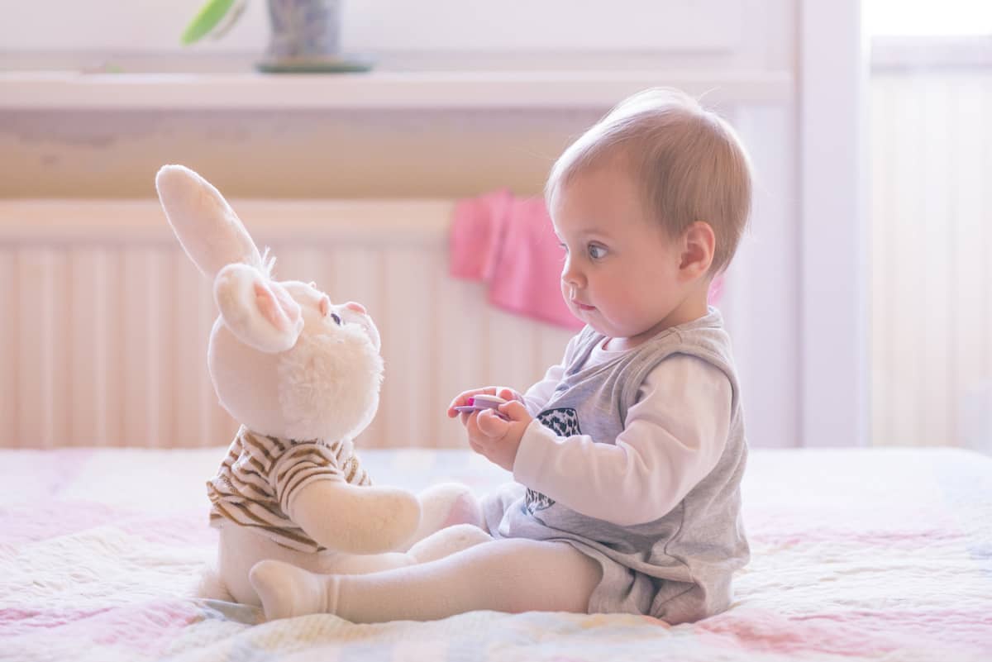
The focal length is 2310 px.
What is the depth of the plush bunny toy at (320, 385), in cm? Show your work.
Edges: (199, 175), (246, 606)
Actual size ≈ 34.0 cm
Apparent size = √((246 - 199)² + (606 - 175)²) = 434 px
Depth = focal length · actual size / apparent size = 2310 · 34.0 / 434 = 181.0 cm
